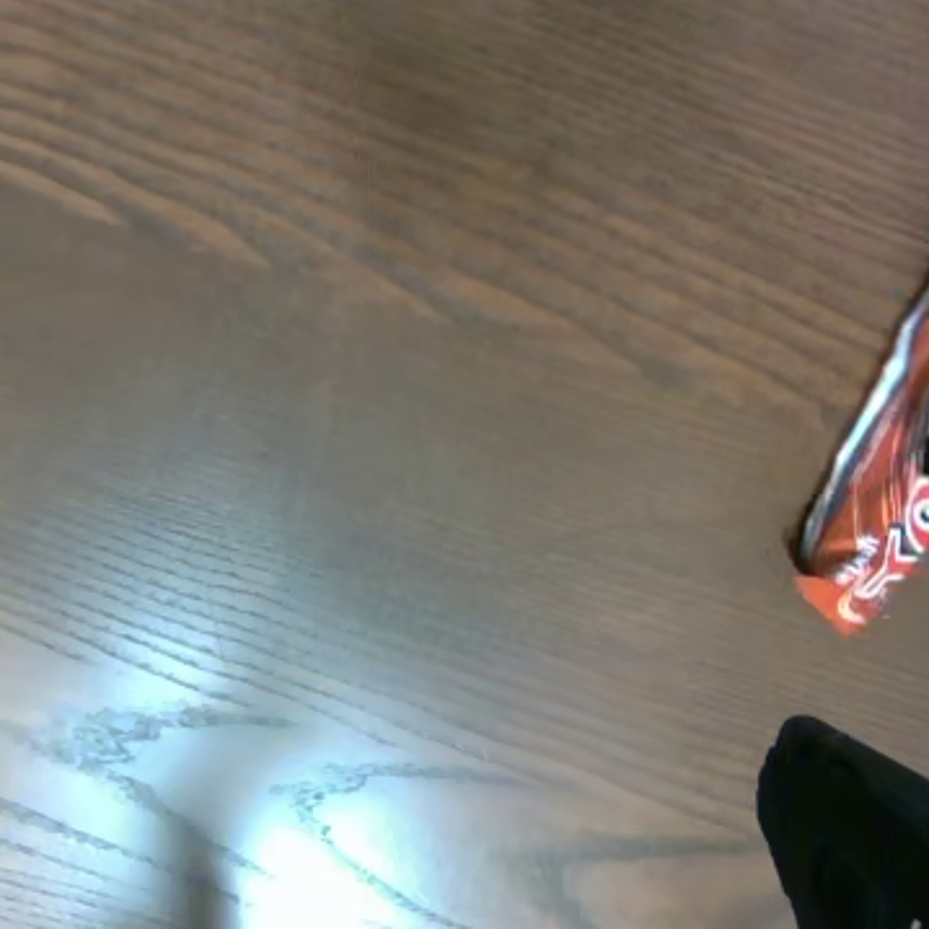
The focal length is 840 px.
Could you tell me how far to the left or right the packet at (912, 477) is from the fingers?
9.0in to the right
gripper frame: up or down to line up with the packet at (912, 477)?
Down
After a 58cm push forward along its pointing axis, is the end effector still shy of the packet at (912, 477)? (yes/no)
No
